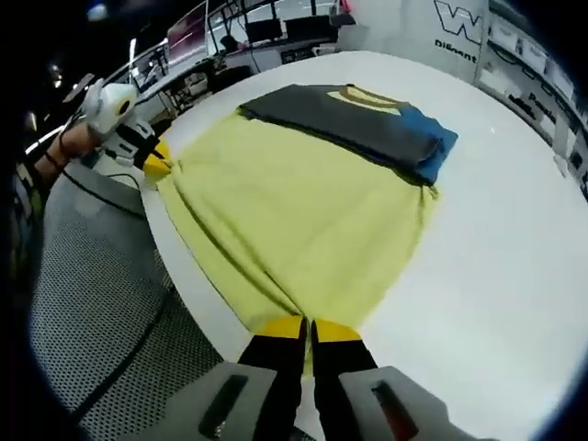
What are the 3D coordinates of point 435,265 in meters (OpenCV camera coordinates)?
(0.104, 0.029, 0.129)

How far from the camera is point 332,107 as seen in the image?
0.853 ft

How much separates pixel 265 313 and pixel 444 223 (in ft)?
0.556

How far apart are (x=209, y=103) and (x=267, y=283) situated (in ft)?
1.671

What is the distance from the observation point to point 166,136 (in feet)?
1.096

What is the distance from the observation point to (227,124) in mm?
280

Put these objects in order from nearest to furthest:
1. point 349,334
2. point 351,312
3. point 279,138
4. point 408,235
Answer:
point 349,334
point 351,312
point 408,235
point 279,138

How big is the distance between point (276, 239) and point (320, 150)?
0.393ft

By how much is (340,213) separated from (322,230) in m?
0.022

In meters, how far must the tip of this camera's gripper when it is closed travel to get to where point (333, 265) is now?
0.033

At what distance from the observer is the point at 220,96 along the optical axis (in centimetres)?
40.2

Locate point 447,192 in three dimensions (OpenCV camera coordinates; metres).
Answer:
(0.150, -0.039, 0.162)

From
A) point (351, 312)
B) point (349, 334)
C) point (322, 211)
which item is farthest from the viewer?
point (322, 211)

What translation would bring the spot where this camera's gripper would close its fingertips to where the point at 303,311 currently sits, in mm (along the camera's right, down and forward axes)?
(-12, -2, -11)

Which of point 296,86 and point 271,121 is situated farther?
point 296,86

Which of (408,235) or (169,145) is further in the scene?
(169,145)

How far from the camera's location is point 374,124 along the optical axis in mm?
222

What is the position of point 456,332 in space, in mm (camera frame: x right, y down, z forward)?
(115, 78, 99)

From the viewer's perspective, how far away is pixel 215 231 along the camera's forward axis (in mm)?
166

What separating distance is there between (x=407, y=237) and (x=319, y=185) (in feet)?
0.306

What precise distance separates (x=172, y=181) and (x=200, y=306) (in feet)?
0.629

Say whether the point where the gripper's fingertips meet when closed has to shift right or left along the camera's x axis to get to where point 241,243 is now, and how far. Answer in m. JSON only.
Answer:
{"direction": "left", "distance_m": 0.066}

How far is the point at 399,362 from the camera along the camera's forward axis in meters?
0.098

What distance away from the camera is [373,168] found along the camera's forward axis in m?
0.186

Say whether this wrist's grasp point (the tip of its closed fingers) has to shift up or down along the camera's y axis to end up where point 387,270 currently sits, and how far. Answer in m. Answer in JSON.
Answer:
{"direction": "up", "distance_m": 0.025}

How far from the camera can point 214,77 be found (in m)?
0.560

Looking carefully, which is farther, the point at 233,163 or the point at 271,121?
the point at 271,121
